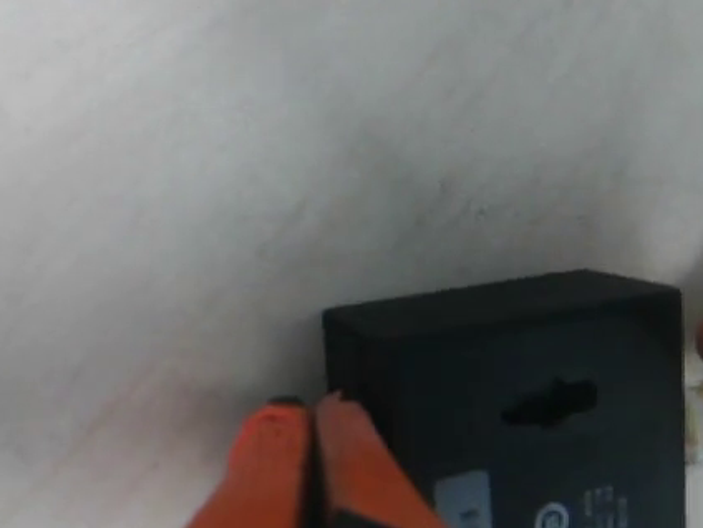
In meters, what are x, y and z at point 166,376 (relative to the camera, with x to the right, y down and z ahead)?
(-0.027, 0.016, 0.117)

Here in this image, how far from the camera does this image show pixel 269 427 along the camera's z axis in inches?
4.09

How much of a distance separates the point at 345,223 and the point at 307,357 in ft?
0.072

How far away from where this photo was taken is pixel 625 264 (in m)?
0.159

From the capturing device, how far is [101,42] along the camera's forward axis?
0.107m

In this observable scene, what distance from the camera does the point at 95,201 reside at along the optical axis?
0.358 ft

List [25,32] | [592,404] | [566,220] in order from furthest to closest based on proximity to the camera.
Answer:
[566,220] > [592,404] > [25,32]

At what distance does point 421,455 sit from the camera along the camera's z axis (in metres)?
0.111

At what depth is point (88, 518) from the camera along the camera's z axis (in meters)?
0.114

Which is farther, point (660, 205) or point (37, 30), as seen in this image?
point (660, 205)

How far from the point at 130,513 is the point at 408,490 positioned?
4.7 cm

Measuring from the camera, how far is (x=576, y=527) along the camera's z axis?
12.5 cm

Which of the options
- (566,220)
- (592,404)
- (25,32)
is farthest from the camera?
(566,220)

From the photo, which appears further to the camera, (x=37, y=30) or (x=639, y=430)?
(x=639, y=430)

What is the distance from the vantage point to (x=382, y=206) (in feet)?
0.430

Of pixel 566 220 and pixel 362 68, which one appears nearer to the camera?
pixel 362 68

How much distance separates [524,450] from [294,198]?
0.050 metres

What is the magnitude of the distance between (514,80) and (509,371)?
0.053m

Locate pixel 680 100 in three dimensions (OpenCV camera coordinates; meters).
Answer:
(0.063, -0.032, 0.161)

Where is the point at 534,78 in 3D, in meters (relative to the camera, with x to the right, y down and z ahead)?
(0.032, -0.032, 0.143)

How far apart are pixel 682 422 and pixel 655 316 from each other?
1.9cm

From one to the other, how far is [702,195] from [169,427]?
114 mm

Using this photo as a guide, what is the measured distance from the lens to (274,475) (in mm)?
92
